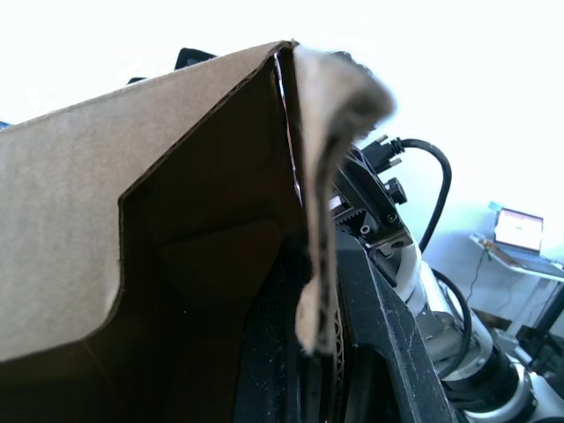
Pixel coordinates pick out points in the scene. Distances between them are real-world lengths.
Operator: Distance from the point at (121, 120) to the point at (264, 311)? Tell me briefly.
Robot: They're about 45 millimeters apart.
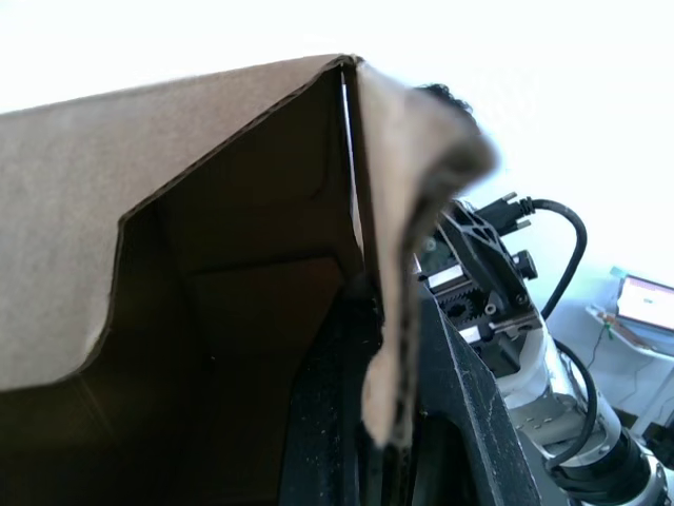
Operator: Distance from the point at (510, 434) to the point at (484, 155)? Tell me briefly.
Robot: They're about 43 millimeters apart.
